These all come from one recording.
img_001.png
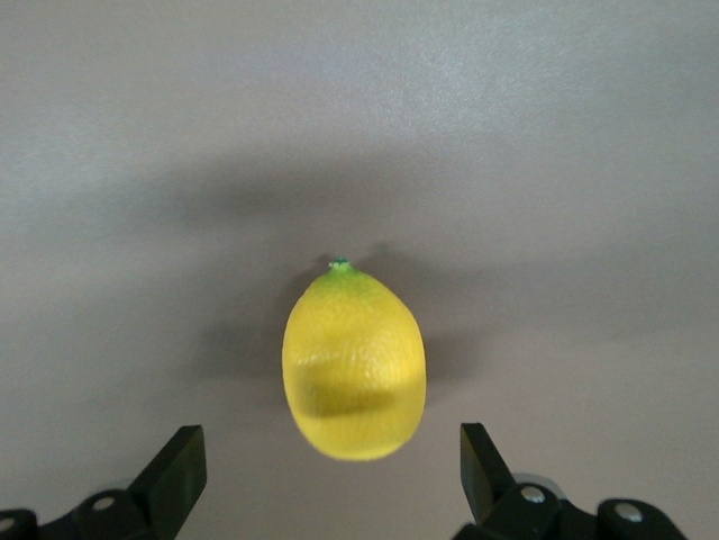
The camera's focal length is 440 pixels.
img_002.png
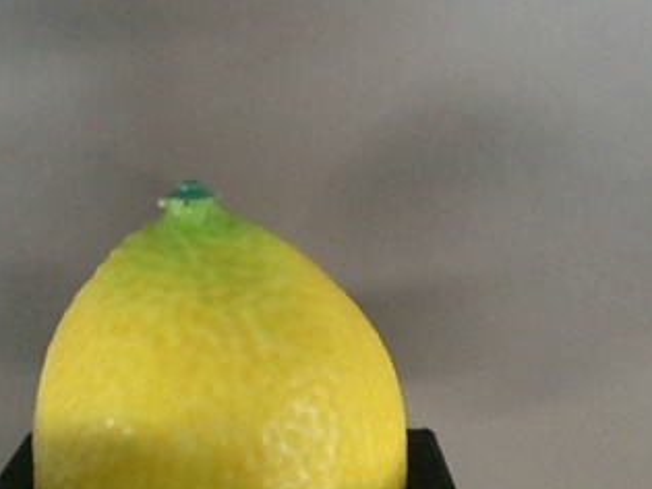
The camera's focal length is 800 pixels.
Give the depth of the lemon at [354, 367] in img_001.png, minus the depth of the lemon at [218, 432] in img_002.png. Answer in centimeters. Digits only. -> 5.8
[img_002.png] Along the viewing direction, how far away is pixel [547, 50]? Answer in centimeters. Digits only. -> 17.9
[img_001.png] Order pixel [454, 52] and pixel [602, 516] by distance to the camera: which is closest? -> pixel [602, 516]
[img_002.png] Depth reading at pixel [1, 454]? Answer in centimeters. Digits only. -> 22.9
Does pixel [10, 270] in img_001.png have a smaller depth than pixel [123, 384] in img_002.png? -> No.
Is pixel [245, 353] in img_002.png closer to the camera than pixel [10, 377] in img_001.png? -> Yes.
